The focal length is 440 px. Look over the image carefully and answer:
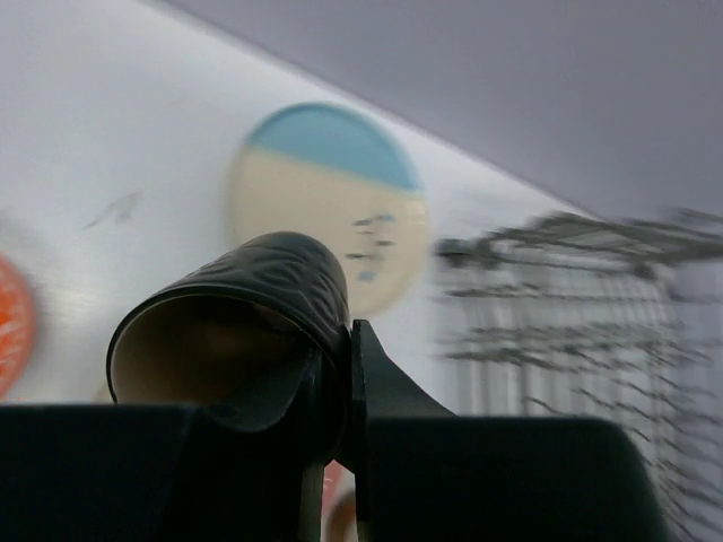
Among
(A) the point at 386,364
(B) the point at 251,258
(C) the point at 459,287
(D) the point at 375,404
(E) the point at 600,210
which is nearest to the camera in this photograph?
(D) the point at 375,404

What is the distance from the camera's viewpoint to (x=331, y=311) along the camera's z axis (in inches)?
5.22

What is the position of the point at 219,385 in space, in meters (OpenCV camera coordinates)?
(-0.049, 0.039, 0.155)

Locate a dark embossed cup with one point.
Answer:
(243, 298)

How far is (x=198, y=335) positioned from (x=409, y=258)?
331 millimetres

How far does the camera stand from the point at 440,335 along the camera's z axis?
485 mm

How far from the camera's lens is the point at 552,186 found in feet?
1.96

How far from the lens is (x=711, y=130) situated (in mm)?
433

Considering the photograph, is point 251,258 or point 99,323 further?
point 99,323

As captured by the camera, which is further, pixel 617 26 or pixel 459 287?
pixel 459 287

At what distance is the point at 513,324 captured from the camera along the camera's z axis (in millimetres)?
549

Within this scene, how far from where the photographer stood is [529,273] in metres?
0.57

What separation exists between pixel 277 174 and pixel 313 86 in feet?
0.35

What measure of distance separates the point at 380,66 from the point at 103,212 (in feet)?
0.88

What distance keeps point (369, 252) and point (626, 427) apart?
46.7 cm

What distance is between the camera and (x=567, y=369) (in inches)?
22.85

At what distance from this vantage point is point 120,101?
1.112 feet

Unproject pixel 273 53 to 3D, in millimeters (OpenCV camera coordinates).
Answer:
(-79, -203, 405)
